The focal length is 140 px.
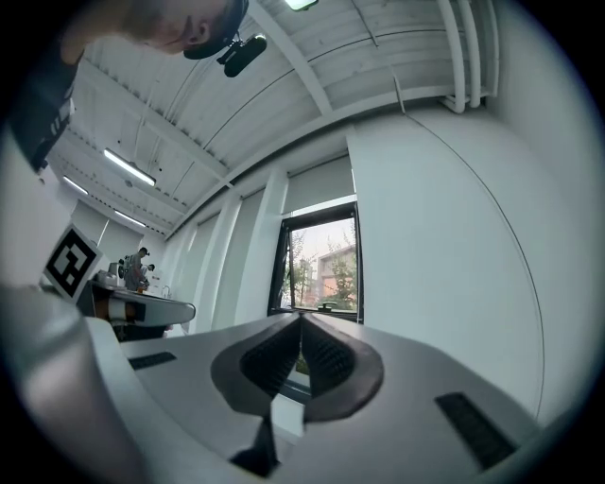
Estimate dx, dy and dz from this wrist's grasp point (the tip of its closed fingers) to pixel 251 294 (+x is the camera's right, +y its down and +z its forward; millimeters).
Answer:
(-374, 317, 862)

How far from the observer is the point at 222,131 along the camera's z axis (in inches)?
52.92

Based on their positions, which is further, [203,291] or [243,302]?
[203,291]

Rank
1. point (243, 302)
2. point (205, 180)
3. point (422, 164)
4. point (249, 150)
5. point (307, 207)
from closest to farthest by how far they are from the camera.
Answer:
point (422, 164)
point (243, 302)
point (307, 207)
point (249, 150)
point (205, 180)

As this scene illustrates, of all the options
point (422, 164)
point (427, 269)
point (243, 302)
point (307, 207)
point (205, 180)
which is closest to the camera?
point (427, 269)

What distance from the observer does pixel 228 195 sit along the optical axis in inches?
78.27

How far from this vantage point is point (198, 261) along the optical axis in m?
2.127

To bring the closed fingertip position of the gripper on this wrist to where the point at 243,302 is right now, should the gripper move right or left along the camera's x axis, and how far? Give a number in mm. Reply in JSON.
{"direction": "left", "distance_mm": 419}

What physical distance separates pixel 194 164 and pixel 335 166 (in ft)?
7.119

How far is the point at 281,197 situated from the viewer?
1.417m

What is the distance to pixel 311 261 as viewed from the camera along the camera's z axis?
1.251 meters

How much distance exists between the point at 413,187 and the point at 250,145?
1846 millimetres

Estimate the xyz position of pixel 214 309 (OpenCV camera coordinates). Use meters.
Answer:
(-1.061, 0.777, 1.425)

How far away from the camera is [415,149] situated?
26.26 inches

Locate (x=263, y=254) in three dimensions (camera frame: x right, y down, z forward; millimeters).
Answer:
(-331, 90, 1122)

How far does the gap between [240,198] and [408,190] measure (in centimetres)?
209.7

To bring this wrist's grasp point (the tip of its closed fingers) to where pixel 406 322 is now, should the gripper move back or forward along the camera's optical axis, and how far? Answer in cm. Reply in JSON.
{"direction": "forward", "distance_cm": 31.8}

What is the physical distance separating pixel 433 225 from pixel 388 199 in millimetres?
251

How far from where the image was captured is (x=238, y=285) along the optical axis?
4.442ft

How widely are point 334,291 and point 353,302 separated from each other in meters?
0.168

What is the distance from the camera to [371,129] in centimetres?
93.2

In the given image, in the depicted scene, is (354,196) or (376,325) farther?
(354,196)

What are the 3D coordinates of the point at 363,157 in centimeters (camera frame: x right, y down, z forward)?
(41.0, -59.9, 85.6)

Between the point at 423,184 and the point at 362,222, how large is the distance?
1.285 feet

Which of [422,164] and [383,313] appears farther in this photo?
[422,164]

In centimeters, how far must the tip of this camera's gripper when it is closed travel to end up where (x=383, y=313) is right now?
54.0

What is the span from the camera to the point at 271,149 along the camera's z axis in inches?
55.71
